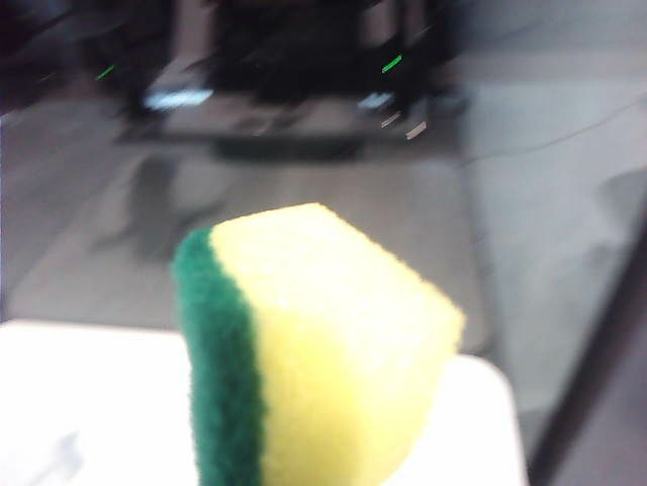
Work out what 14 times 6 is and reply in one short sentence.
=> 14 times 6 is 84.
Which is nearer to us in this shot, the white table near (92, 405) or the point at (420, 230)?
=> the white table near (92, 405)
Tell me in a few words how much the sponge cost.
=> Can't tell from the photo.
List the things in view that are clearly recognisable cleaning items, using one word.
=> Sponge
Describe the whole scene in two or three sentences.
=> A yellow sponge with a green scouring layer is in the foreground, in front of a white surface with a rounded corner. Behind it is a blurry grey floor area with dark equipment at the top of the view. A dark bar slants along the right side.
